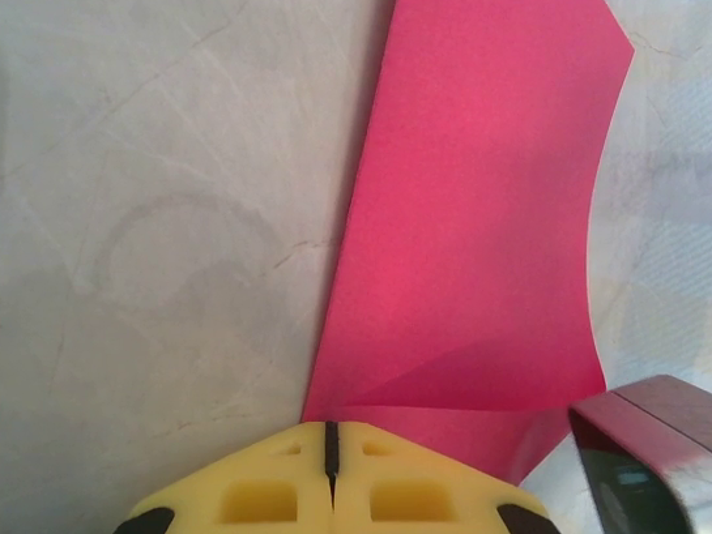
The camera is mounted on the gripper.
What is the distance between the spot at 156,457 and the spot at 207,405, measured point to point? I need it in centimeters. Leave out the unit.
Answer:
1.0
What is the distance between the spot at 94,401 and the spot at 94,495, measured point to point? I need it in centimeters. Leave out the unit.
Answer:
1.3
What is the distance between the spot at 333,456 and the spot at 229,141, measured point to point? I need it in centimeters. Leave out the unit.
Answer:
4.8
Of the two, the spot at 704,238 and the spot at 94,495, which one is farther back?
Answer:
spot at 704,238
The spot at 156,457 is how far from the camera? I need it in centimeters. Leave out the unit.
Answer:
7.2
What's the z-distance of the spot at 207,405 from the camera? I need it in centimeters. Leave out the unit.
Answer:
7.6
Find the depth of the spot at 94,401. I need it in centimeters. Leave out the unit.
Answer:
6.4
